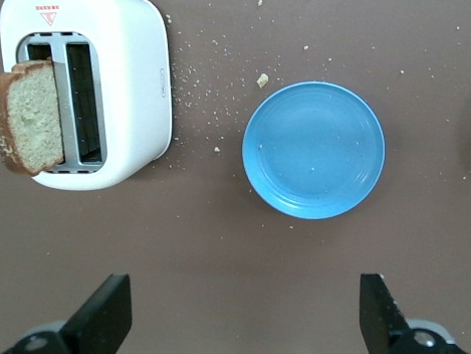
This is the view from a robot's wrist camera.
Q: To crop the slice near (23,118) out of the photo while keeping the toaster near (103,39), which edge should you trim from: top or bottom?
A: bottom
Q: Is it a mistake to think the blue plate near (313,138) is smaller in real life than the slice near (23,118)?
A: yes
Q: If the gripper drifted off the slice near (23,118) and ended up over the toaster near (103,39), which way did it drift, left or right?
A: right
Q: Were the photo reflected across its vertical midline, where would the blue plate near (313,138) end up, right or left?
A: left
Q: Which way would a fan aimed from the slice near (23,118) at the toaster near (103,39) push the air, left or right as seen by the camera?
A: right
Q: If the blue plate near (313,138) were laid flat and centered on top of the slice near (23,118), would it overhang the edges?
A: yes
